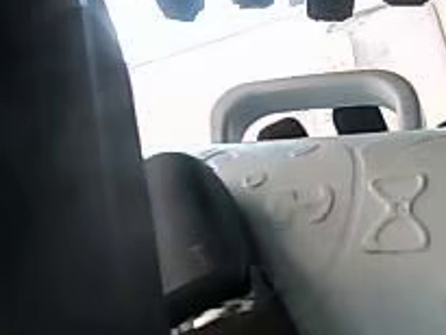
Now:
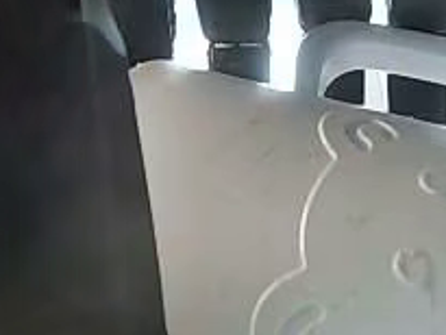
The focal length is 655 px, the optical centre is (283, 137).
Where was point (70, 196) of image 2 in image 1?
on the gripper
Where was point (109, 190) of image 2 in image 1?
on the gripper
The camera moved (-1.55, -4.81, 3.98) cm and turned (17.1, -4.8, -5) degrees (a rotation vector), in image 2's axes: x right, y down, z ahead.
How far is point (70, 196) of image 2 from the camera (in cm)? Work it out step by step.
In image 1: it moves with the camera, so can't triangulate
Estimated depth ~ 5.6 cm
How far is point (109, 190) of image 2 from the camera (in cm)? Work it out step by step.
In image 1: it moves with the camera, so can't triangulate
Estimated depth ~ 6.0 cm
